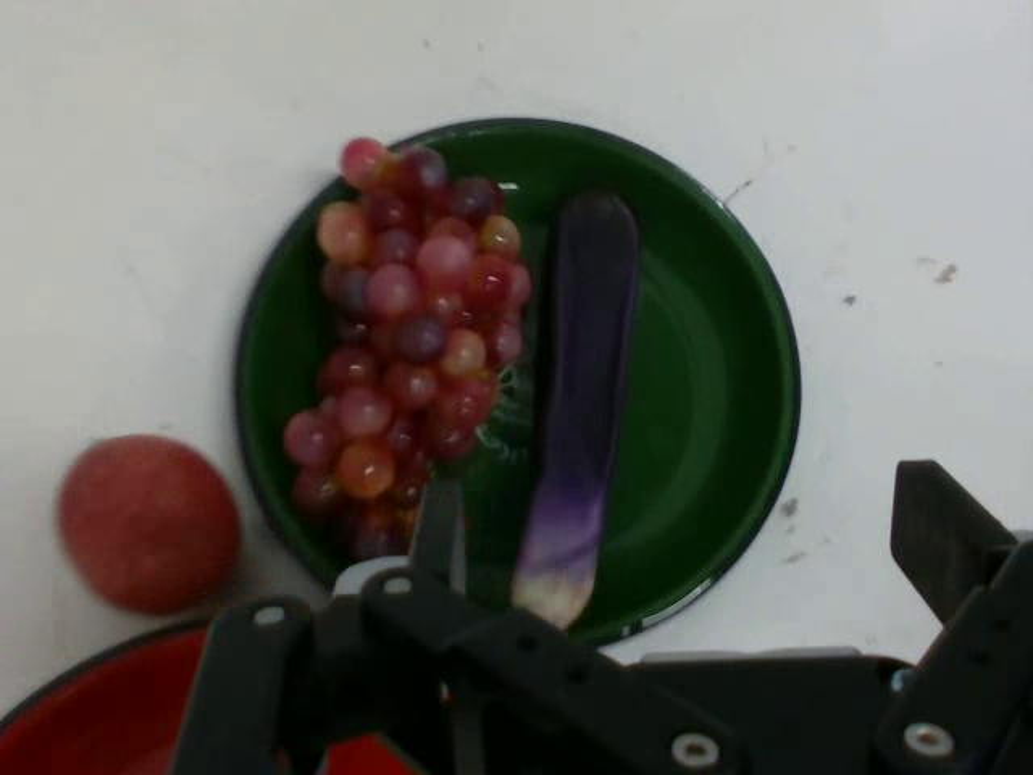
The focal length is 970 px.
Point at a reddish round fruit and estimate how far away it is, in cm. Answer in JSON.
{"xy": [149, 520], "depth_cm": 34.0}
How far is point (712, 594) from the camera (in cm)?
39.2
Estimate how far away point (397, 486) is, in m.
0.37
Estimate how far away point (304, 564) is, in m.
0.36
